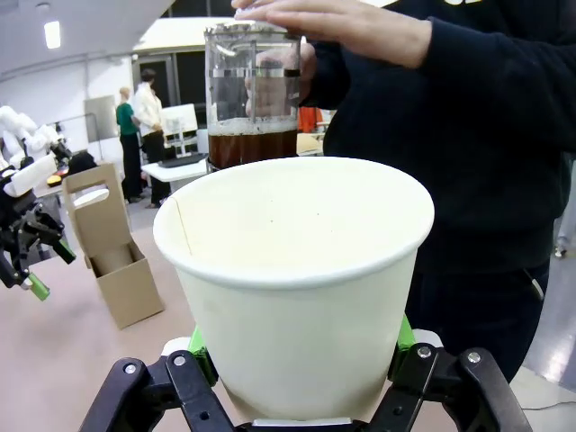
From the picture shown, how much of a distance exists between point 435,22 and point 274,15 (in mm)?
136

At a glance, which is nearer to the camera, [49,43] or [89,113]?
[49,43]

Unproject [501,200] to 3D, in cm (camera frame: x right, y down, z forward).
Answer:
(21.1, -2.3, 27.6)

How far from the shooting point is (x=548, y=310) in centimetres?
150.6

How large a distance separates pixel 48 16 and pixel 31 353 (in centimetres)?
416.7

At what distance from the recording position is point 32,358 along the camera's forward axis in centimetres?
34.9

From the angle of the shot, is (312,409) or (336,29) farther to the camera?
(336,29)

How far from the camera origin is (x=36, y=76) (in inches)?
164.56

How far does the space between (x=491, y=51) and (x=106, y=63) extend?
665.1cm

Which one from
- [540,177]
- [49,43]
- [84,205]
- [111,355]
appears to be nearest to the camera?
[540,177]

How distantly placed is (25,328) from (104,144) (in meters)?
6.064

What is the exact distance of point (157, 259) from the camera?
644mm

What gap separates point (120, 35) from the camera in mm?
4113

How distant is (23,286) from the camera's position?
0.318 metres

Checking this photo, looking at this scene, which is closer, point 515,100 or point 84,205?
point 515,100

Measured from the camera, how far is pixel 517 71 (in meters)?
0.204

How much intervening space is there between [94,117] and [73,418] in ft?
20.786

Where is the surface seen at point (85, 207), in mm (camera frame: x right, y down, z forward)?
(-314, -25, 443)

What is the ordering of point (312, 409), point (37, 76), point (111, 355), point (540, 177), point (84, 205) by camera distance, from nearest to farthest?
point (312, 409), point (540, 177), point (111, 355), point (84, 205), point (37, 76)

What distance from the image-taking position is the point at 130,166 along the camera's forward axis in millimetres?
4235

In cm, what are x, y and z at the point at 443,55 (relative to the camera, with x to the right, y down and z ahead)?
(12.7, -13.8, 22.3)

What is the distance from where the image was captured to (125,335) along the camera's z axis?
1.361ft

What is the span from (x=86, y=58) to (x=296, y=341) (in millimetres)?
6708
